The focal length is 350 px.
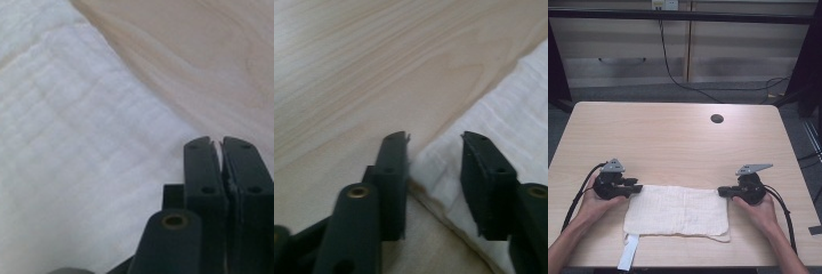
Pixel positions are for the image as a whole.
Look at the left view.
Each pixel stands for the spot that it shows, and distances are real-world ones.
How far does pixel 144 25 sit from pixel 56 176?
8.8 centimetres

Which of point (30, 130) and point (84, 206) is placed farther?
point (30, 130)

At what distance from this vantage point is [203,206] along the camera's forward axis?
7.3cm

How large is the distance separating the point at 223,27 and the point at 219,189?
9.6 cm

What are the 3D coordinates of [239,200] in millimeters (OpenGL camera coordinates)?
(22, -14, -71)

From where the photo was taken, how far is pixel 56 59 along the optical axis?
0.545 feet

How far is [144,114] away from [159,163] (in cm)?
2.4

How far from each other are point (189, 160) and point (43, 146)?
6.2cm

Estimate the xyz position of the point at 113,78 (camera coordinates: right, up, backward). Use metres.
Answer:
(-0.009, 0.024, -0.144)

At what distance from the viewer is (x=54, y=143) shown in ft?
0.42

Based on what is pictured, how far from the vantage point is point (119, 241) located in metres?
0.09

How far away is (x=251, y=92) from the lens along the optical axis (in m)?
0.12

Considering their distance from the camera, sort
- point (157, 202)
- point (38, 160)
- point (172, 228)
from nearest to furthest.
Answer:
point (172, 228) < point (157, 202) < point (38, 160)

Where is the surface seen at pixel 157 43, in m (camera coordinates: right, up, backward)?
(0.010, 0.042, -0.156)

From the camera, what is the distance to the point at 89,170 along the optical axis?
4.38 inches

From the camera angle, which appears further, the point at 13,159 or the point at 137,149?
the point at 13,159

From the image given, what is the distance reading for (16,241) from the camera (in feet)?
0.35

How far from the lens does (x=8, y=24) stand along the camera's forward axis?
7.59 inches

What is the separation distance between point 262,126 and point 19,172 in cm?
8.6

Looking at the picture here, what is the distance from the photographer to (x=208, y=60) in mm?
141

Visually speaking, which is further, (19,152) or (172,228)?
(19,152)

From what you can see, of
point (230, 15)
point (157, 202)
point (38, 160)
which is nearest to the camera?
point (157, 202)

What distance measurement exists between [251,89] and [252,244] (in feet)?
0.23
